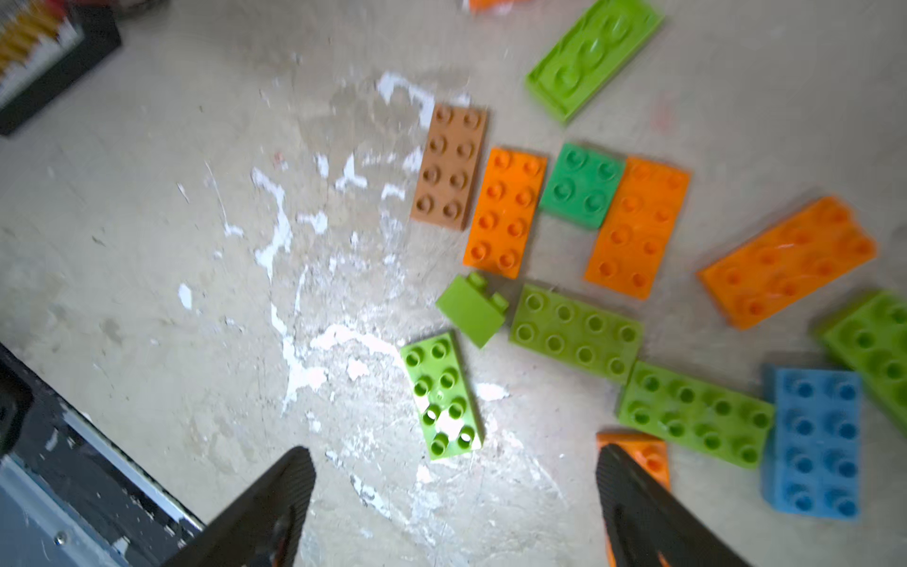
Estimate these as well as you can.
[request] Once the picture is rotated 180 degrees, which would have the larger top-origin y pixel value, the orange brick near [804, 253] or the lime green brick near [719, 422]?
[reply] The orange brick
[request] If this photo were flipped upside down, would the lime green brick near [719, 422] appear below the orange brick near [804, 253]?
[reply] No
